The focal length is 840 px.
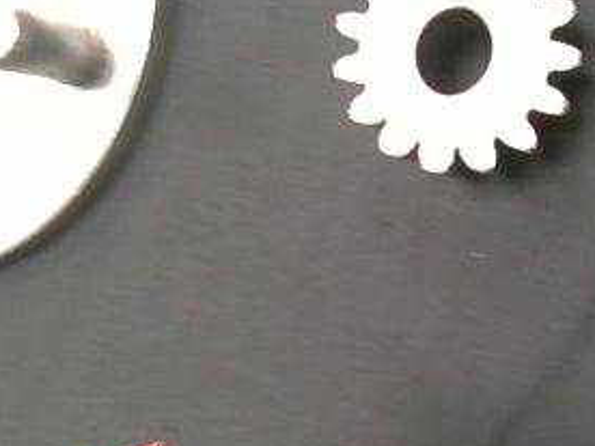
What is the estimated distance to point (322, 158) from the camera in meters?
0.178

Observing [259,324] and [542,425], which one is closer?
[542,425]

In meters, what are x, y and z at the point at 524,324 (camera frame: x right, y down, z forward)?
(0.046, 0.020, 0.163)

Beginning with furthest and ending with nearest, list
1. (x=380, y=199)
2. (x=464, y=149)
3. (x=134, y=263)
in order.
(x=134, y=263) → (x=380, y=199) → (x=464, y=149)

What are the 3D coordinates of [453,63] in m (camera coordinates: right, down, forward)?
(0.031, -0.032, 0.165)

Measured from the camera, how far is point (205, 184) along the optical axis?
0.188m

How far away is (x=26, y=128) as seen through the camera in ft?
0.640

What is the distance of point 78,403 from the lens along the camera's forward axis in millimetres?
201

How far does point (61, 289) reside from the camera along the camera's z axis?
202 mm

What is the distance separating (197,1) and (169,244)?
0.173 feet

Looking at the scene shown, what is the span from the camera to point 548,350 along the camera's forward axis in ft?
0.528

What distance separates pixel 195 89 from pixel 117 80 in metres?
0.016

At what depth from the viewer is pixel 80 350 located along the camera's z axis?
0.200 meters

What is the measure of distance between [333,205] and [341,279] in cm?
1.6

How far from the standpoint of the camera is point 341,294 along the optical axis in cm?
17.7

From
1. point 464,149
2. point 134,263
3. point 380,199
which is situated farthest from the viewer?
point 134,263

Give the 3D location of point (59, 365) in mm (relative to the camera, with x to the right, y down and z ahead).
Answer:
(-54, 33, 203)

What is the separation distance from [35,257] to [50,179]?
0.021 m

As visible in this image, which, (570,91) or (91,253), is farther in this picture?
(91,253)

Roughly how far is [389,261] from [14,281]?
0.297 feet

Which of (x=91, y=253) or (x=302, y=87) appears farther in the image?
(x=91, y=253)

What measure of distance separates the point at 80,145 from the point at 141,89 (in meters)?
0.018

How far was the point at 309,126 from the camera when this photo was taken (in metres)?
0.178
